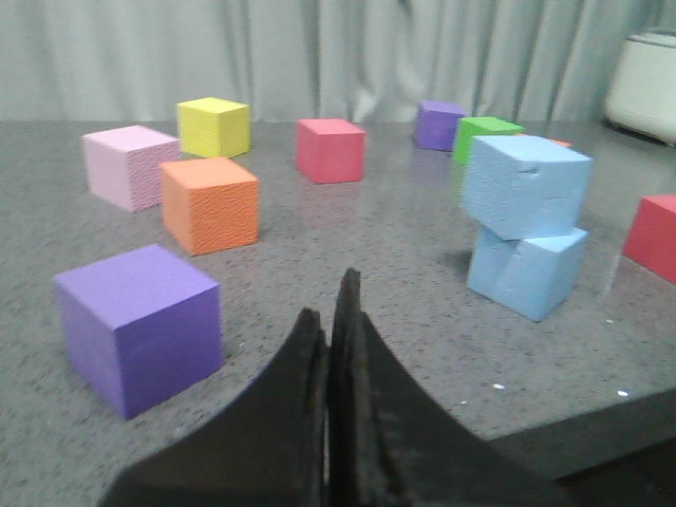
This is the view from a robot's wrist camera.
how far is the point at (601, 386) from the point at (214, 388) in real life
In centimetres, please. 23.8 centimetres.
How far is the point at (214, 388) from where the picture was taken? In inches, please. 11.4 inches.
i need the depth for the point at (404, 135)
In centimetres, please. 83.5 centimetres.
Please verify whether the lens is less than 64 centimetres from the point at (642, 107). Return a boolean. False
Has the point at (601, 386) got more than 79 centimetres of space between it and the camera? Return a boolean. False
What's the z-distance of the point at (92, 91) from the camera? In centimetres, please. 72.2 centimetres.
